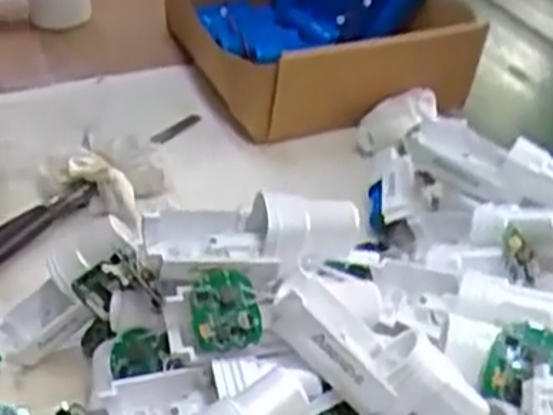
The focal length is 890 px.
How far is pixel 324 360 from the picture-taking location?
358 mm

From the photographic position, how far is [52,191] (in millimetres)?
570

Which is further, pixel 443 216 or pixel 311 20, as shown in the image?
pixel 311 20

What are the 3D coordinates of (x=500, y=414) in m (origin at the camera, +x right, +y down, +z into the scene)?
(0.090, 0.085, 0.378)

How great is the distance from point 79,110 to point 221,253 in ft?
1.097

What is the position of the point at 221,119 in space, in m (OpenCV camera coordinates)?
(-0.042, -0.066, 0.676)

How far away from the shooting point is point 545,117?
4.896 feet

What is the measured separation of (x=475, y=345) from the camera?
39.3 centimetres

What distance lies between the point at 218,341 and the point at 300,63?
304 mm

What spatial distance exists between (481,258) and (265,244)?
0.133 metres

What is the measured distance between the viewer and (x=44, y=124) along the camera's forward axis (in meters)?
0.688

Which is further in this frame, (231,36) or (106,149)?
(231,36)

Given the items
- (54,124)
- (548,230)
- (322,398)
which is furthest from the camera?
(54,124)

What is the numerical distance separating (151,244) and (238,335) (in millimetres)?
61

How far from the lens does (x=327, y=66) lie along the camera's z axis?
64.4 cm

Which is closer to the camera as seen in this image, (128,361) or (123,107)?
(128,361)

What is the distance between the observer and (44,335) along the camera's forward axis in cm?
44.7

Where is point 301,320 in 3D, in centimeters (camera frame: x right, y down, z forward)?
(0.9, 4.4, 35.1)

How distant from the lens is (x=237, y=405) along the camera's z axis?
1.116 ft

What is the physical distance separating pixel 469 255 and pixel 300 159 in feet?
0.698

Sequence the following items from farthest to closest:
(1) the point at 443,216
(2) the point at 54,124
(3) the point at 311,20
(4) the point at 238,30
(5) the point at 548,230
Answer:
(3) the point at 311,20 → (4) the point at 238,30 → (2) the point at 54,124 → (1) the point at 443,216 → (5) the point at 548,230

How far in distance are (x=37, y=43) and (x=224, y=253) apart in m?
0.476

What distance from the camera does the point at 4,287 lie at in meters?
0.504
